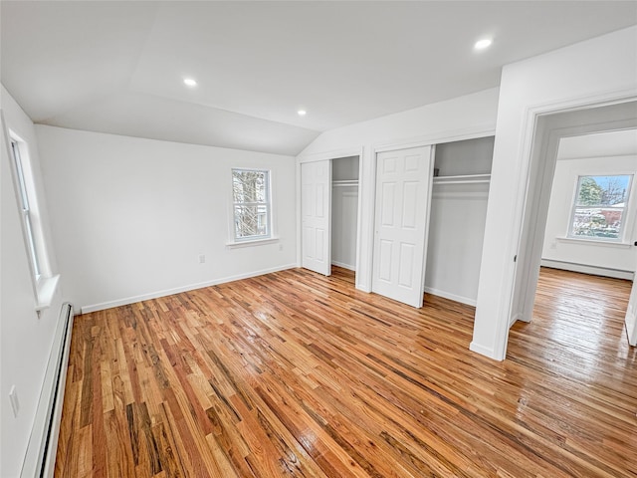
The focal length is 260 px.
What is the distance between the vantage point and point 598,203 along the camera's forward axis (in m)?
5.09

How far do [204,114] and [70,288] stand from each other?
2.69m

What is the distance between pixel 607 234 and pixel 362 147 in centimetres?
527

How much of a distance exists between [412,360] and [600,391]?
138 cm

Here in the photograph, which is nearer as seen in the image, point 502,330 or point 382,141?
point 502,330

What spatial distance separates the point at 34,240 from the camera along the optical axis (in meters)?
2.55

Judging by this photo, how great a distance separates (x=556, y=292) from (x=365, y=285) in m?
3.09

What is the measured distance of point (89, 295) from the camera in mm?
3268

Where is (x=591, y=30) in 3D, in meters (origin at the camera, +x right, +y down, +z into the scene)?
(1.77, -1.35, 1.67)

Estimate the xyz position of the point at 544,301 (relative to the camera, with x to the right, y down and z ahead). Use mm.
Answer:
(3296, 906, 3756)

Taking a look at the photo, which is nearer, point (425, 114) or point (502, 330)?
point (502, 330)

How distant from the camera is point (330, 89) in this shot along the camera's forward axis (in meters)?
2.63

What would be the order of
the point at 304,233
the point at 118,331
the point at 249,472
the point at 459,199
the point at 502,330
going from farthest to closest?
the point at 304,233 > the point at 459,199 > the point at 118,331 > the point at 502,330 > the point at 249,472

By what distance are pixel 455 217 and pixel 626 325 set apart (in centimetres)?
219

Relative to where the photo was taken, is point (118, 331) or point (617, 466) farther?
point (118, 331)

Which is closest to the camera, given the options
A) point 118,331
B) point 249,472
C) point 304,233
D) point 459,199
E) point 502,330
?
point 249,472

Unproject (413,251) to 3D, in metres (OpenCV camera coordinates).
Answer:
(1.27, 0.17, 3.45)

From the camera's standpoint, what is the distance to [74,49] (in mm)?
1712

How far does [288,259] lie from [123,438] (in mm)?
3872

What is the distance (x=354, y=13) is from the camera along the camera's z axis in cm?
154

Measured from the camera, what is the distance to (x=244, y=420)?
173 centimetres

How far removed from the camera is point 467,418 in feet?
5.77

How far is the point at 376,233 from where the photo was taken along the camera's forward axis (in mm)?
3832
